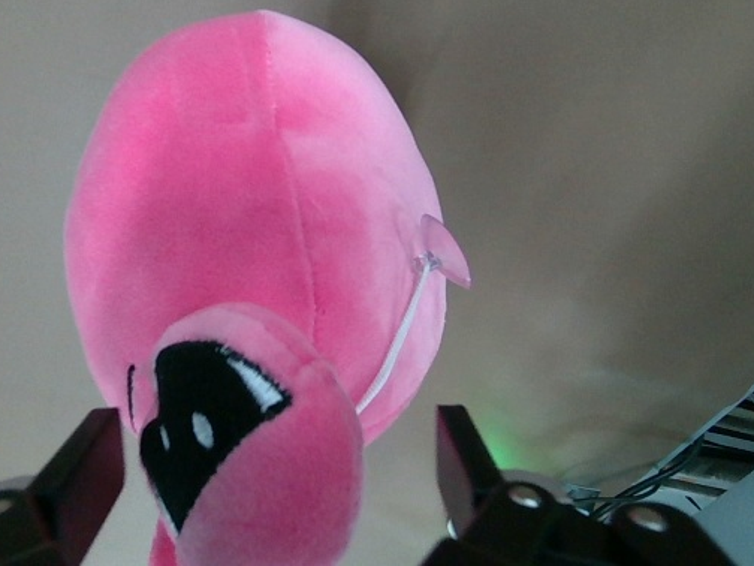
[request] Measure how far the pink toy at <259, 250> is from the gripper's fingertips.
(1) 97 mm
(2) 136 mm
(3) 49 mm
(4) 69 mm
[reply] (3)
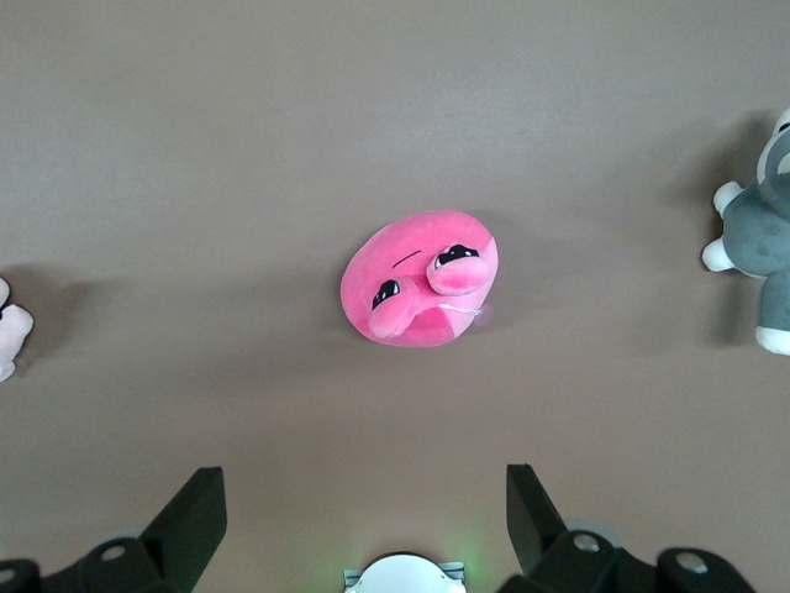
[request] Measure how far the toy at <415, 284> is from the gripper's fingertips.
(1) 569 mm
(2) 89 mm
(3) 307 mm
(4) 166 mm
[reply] (3)
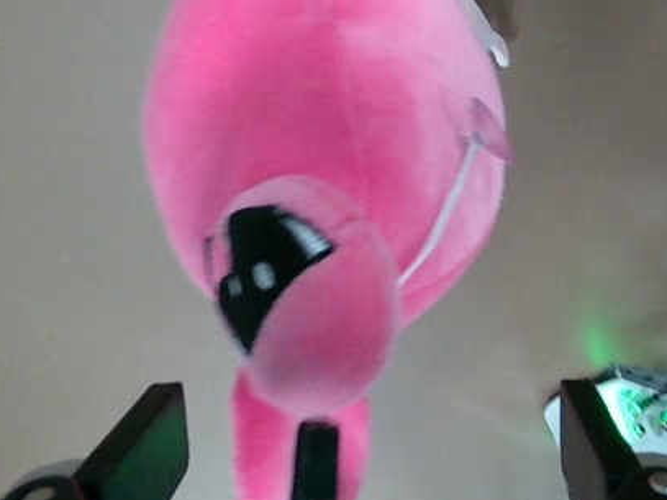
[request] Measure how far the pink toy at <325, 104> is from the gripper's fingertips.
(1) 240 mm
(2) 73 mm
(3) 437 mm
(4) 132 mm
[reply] (4)
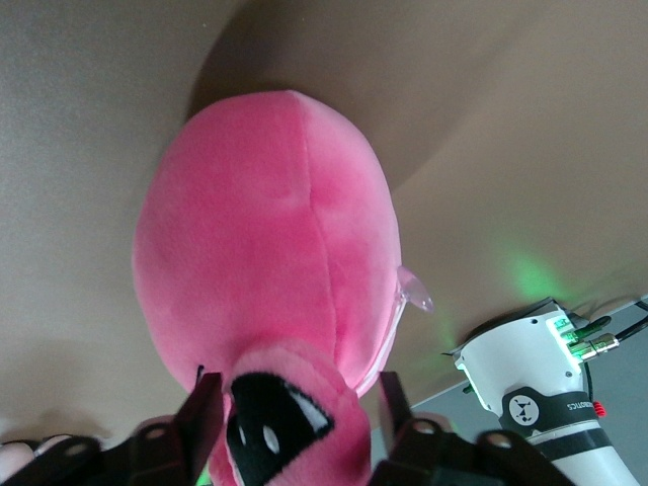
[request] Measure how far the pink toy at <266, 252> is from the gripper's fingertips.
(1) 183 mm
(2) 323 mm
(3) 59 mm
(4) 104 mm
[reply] (3)
